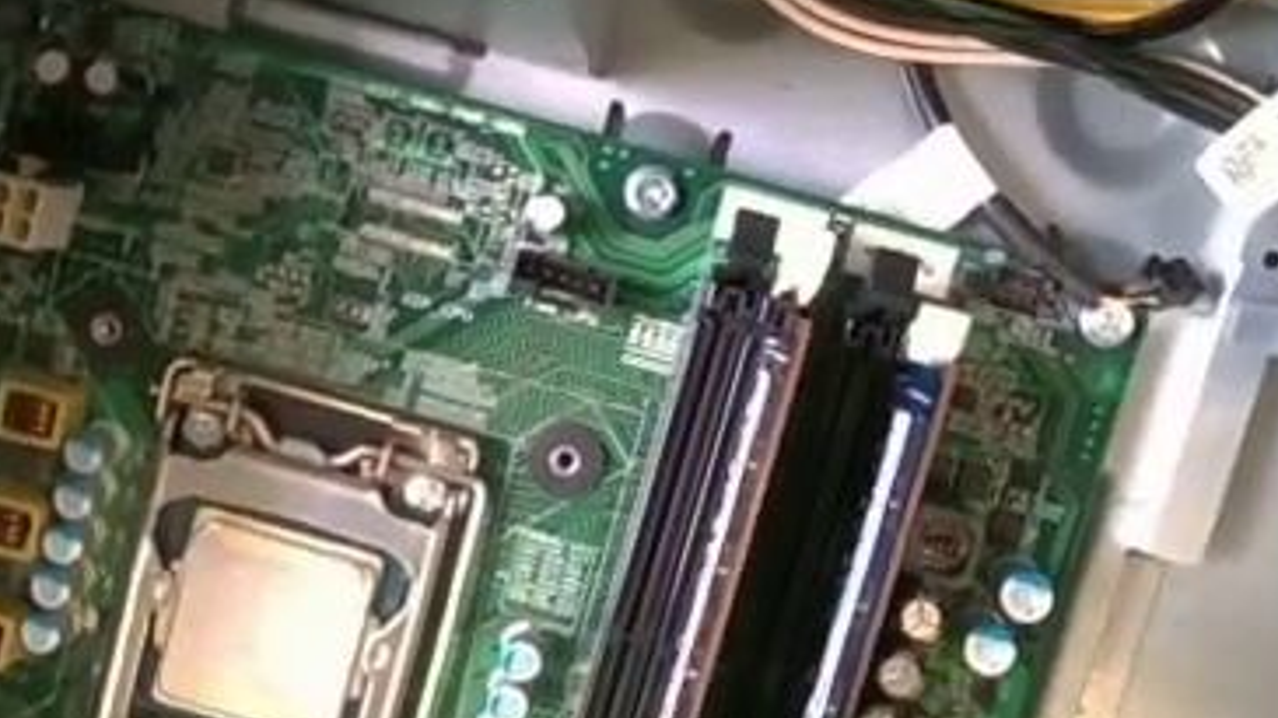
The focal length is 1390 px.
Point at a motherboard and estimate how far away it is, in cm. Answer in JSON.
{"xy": [225, 453], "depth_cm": 21.4}
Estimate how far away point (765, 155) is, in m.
0.220
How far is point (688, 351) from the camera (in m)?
0.207
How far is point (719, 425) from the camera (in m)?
0.208
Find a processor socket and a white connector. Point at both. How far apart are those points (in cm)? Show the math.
Processor socket: pixel (313, 530), depth ~ 21.3 cm
White connector: pixel (22, 208), depth ~ 20.6 cm
Gap in the image plane ~ 6.4 cm
Depth gap = 21.3 - 20.6 = 0.7 cm
Total distance = sqrt(gap in the image plane**2 + depth gap**2) = sqrt(6.4**2 + 0.7**2) = 6.4 cm
